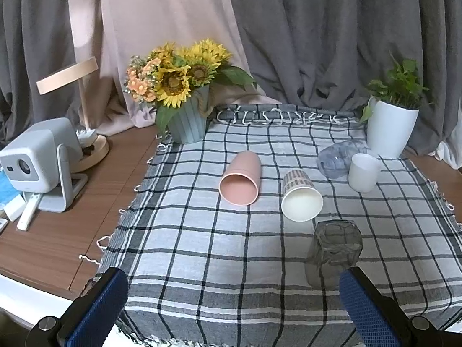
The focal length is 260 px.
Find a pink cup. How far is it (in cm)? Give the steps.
Position in the image: (240, 182)
Edges: (233, 204), (251, 151)
Size in pixels = sqrt((251 - 233)**2 + (204 - 151)**2) = 56 px
Actual size ~ 11.5 cm
Depth = focal length * actual size / size in pixels = 260 * 11.5 / 56 = 53.4 cm
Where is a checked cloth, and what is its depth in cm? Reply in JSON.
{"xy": [216, 271], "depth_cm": 38.7}
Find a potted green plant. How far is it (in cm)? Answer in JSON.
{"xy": [391, 110], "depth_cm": 52.0}
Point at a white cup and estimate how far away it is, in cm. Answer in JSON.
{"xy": [365, 167], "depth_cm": 47.6}
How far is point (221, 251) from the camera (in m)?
0.416
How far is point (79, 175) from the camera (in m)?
0.608
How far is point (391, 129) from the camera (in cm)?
55.3
